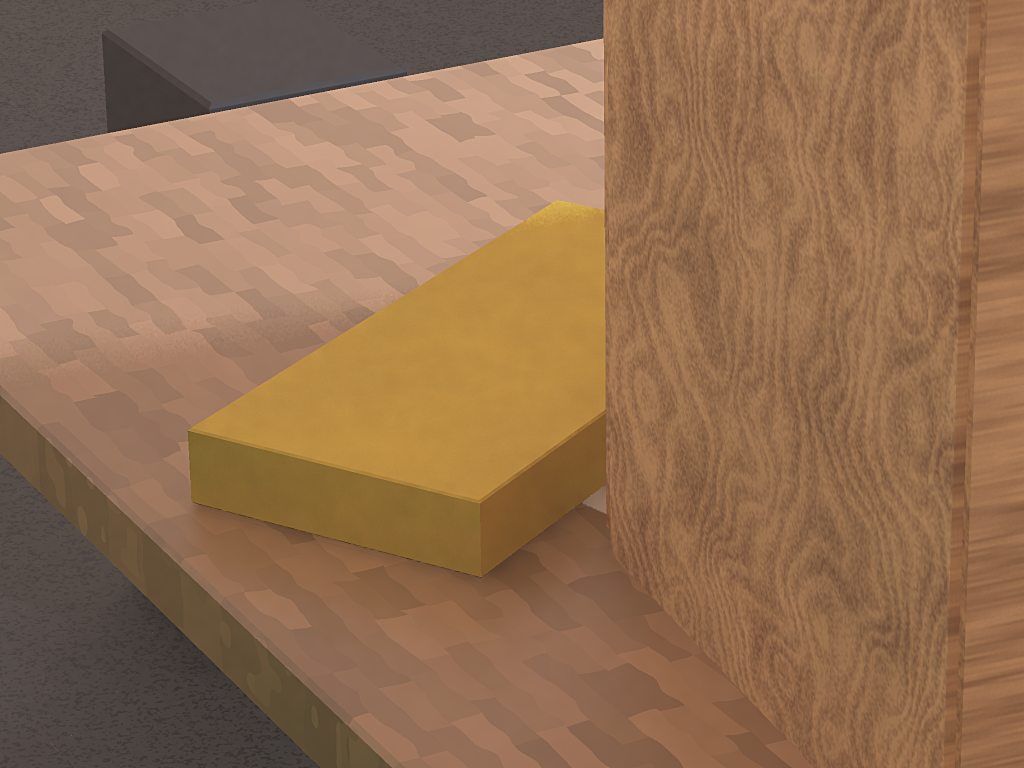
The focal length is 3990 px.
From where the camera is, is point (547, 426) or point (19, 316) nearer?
point (547, 426)

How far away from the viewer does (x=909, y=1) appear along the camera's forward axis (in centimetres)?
106.5

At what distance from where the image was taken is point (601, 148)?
1705 mm

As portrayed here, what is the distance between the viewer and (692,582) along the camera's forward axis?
1.28m

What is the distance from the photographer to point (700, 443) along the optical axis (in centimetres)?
125.6

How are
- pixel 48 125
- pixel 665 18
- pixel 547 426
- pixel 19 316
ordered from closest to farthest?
pixel 665 18 < pixel 547 426 < pixel 19 316 < pixel 48 125

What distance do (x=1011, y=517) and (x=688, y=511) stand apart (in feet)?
0.65

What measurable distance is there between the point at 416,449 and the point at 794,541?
0.655ft

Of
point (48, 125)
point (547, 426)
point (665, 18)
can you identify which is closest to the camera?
point (665, 18)

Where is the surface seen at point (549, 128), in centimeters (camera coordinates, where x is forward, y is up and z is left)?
(172.8, 11.1, -1.6)

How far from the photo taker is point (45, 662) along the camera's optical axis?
3.29 meters

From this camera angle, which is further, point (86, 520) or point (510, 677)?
point (86, 520)

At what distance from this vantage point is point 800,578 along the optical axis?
3.930ft

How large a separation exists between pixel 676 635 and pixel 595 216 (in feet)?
0.98

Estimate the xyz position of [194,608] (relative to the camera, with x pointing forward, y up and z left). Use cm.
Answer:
(134.4, -7.6, 10.7)

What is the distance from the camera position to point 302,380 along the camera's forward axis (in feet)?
4.63

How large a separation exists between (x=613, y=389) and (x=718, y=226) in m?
0.12

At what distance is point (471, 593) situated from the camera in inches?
52.05

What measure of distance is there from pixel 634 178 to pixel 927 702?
227 mm

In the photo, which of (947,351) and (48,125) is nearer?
(947,351)

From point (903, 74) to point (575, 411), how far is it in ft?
1.09

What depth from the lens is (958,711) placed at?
111.7 cm

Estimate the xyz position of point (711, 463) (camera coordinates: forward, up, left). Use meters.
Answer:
(1.250, -0.025, -0.063)
